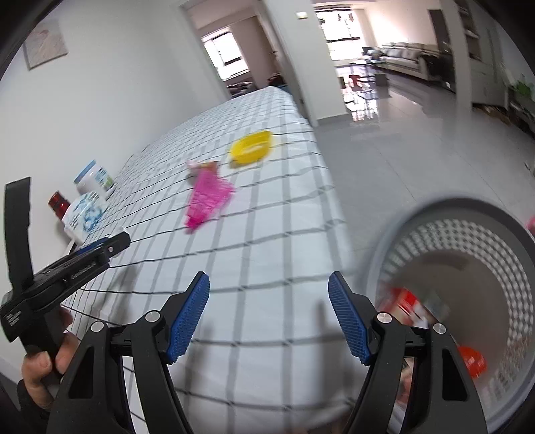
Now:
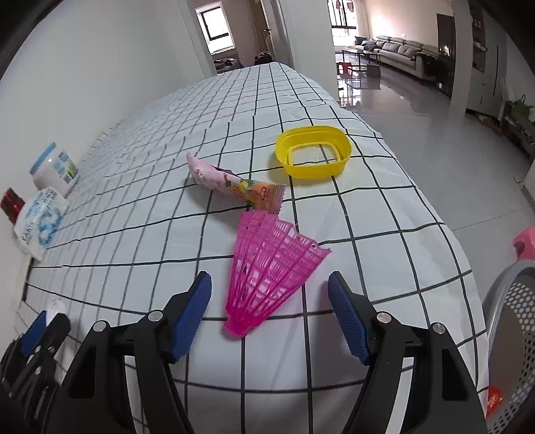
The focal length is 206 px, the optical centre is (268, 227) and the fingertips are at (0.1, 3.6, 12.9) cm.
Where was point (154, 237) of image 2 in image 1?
[166, 204]
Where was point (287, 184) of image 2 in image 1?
[237, 167]
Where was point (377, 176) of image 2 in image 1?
[289, 152]
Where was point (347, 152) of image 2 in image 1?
[274, 143]
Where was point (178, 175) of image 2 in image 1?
[184, 173]
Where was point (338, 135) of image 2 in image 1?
[270, 135]
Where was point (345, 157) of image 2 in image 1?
[272, 146]
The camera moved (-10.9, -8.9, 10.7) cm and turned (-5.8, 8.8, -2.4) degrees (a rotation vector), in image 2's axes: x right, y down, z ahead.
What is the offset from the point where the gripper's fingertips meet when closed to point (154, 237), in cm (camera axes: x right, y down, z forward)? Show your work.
Same point in image 1: (166, 204)
Lens distortion: too large to triangulate
Depth ≈ 17.8 cm
Right of the camera ≈ -11.1 cm
Down from the camera ≈ 1.0 cm
Offset = (right, down, depth) - fingertips = (-11.1, 1.0, 17.8) - (0.1, 3.6, 12.9) = (-11.2, -2.6, 4.9) cm
Would the fingertips close on that exact spot? no
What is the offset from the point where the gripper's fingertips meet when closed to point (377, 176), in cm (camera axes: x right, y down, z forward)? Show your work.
Same point in image 1: (289, 152)
Lens distortion: too large to triangulate
Depth ≈ 16.5 cm
Right of the camera ≈ 10.0 cm
Down from the camera ≈ -4.6 cm
Offset = (right, down, depth) - fingertips = (10.0, -4.6, 16.5) - (0.1, 3.6, 12.9) = (9.9, -8.2, 3.6) cm
Would the fingertips close on that exact spot? no
